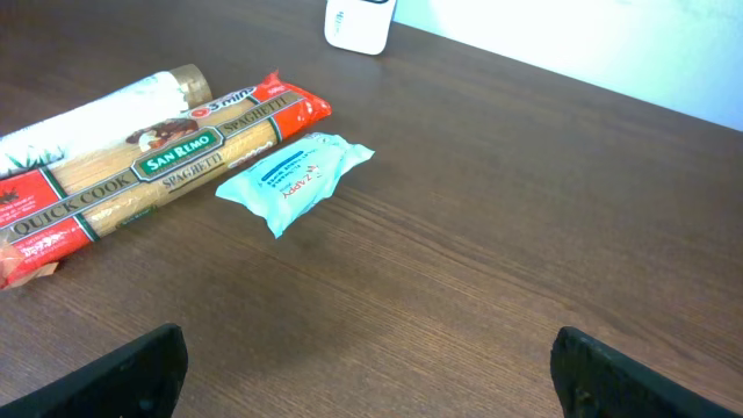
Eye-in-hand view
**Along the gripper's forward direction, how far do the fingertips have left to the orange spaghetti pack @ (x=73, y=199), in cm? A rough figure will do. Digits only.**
19

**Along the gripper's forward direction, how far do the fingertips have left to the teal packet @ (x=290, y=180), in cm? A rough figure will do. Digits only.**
23

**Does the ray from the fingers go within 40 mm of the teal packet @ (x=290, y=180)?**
No

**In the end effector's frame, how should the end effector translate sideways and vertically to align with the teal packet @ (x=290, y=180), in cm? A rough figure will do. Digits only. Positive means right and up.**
[-7, -4]

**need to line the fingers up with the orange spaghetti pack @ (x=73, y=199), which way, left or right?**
left

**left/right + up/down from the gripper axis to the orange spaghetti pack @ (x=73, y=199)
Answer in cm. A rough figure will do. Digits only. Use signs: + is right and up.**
[-23, -4]

